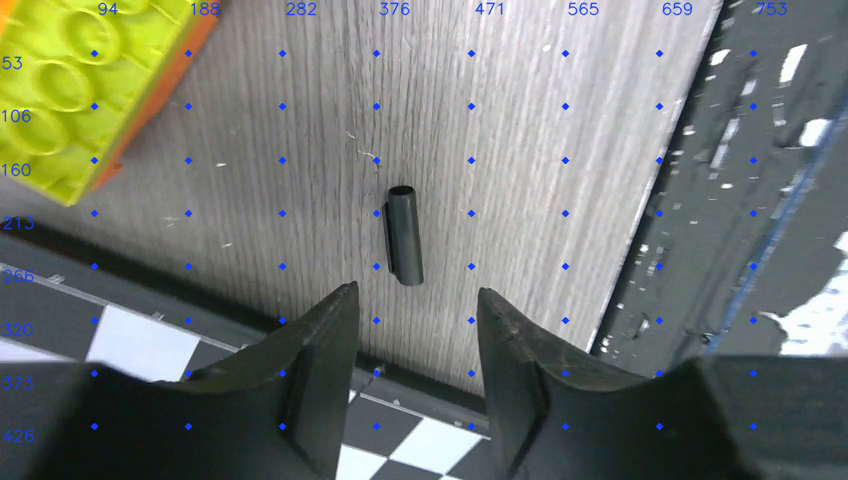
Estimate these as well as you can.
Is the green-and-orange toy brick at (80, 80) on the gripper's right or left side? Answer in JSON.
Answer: {"estimate": "left"}
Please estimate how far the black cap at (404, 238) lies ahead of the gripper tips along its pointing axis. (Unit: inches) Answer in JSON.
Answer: {"estimate_in": 1.2}
